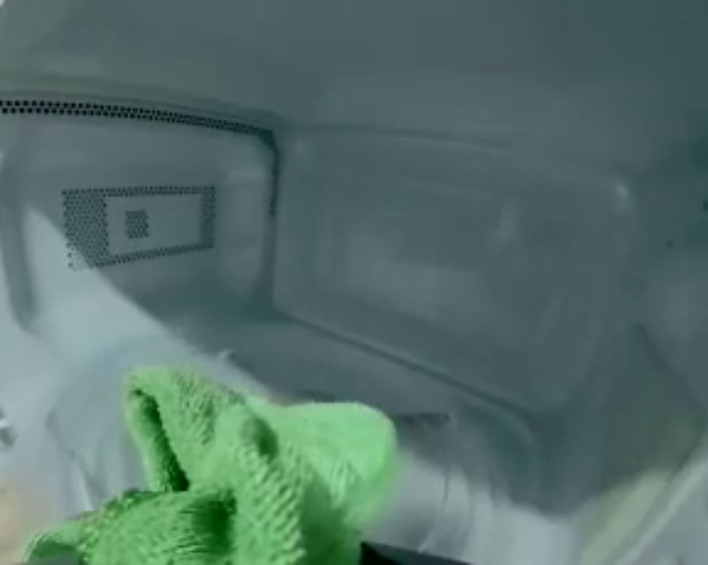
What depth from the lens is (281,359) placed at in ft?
0.865

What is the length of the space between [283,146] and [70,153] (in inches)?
7.20

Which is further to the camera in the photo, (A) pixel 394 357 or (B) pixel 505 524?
(A) pixel 394 357

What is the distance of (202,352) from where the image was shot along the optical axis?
0.246m

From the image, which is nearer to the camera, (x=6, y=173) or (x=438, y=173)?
(x=6, y=173)

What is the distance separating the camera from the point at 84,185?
19.7 cm

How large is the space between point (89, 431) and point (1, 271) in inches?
4.15

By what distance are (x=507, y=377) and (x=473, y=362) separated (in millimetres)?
27

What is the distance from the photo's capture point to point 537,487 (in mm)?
196

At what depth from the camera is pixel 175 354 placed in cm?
23.4

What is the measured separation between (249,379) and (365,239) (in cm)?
15.0

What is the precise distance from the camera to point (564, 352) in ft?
0.811

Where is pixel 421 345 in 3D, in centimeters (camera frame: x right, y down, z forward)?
(5.5, 4.8, 29.9)

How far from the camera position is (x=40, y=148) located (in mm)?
154

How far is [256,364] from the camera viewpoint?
24.8 cm

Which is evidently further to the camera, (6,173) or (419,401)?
(419,401)

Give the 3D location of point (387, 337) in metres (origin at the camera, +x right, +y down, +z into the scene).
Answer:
(0.028, 0.045, 0.312)

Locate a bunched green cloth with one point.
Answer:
[220, 531]
